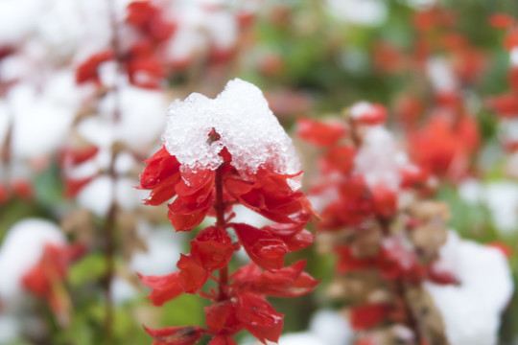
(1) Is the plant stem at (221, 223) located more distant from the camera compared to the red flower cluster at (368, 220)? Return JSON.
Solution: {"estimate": false}
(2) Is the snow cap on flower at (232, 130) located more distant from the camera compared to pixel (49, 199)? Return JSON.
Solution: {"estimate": false}
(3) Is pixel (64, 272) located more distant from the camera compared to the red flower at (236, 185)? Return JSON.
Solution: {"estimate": true}
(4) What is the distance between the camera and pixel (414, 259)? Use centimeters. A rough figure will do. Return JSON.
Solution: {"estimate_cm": 30}
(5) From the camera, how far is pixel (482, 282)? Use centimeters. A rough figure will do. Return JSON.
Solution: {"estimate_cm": 32}
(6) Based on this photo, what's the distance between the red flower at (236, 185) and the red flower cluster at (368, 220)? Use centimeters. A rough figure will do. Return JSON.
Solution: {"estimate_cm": 10}
